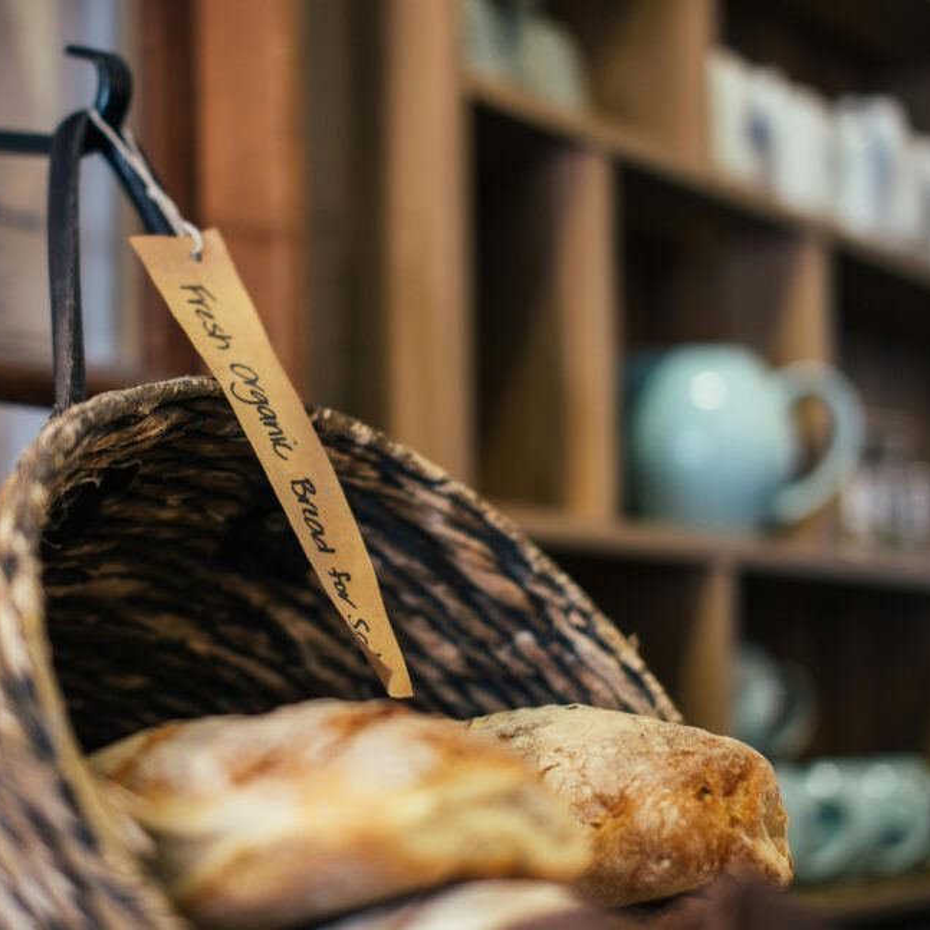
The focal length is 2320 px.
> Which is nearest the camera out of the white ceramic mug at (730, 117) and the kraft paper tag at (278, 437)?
The kraft paper tag.
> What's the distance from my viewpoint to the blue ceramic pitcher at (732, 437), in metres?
1.61m.
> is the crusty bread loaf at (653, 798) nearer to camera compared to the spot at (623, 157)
Yep.
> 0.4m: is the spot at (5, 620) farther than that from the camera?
Yep.
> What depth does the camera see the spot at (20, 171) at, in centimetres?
121cm.
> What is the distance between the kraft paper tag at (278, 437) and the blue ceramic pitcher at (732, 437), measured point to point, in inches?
32in.
